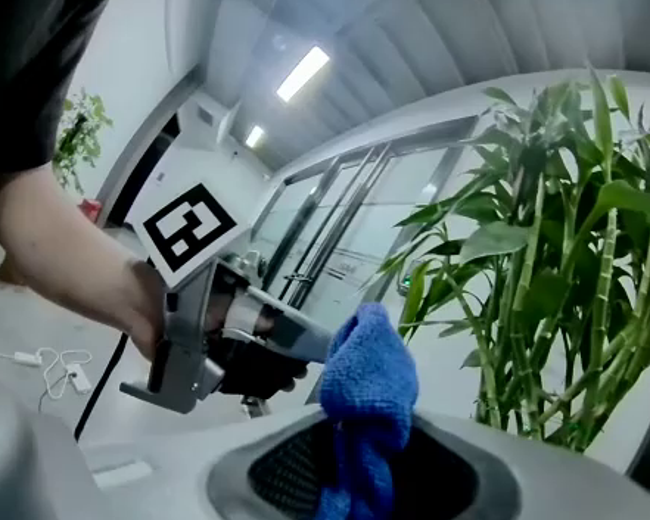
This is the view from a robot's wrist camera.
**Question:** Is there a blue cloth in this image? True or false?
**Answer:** True

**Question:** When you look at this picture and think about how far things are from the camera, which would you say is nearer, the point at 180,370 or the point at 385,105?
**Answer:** point at 180,370

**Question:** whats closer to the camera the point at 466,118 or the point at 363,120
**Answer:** point at 466,118

